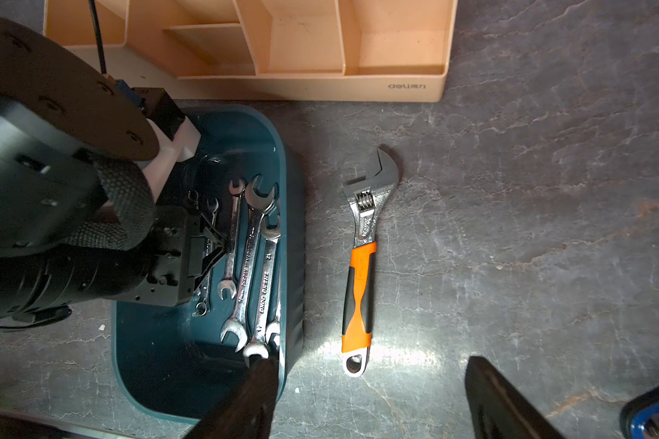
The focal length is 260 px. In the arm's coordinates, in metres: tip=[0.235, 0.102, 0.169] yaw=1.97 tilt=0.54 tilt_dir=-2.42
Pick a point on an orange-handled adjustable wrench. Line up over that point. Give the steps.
Orange-handled adjustable wrench: at (359, 276)
Spot straight below the gripper: (401, 291)
Offset right in the picture ~ -0.039 m
Offset up in the picture ~ 0.014 m
Picture right, in the arm's axes = (cos(yaw), sin(yaw)) = (cos(1.97), sin(1.97)) = (-0.389, 0.921)
Picture up, in the arm's axes = (-sin(yaw), cos(yaw)) = (-0.921, -0.389)
Move = offset right * picture right + offset up * picture up = -0.039 * (-0.389, 0.921) + 0.014 * (-0.921, -0.389) = (0.002, -0.041) m
Target = tip + move = (0.235, 0.102) + (0.002, -0.041) = (0.237, 0.061) m
Distance to move = sqrt(0.002**2 + (-0.041)**2) = 0.041 m
Already lined up (within 0.02 m)? 0.041 >= 0.02, so no
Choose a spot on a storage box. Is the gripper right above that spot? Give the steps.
Storage box: at (161, 360)
Spot straight below the gripper: (401, 291)
Offset right in the picture ~ -0.239 m
Offset up in the picture ~ -0.068 m
Picture right, in the arm's axes = (cos(yaw), sin(yaw)) = (cos(1.97), sin(1.97)) = (-0.389, 0.921)
Picture up, in the arm's axes = (-sin(yaw), cos(yaw)) = (-0.921, -0.389)
Move = offset right * picture right + offset up * picture up = -0.239 * (-0.389, 0.921) + (-0.068) * (-0.921, -0.389) = (0.156, -0.194) m
Target = tip + move = (0.235, 0.102) + (0.156, -0.194) = (0.391, -0.092) m
Distance to move = sqrt(0.156**2 + (-0.194)**2) = 0.249 m
Lined up (within 0.02 m)? 0.249 >= 0.02, so no
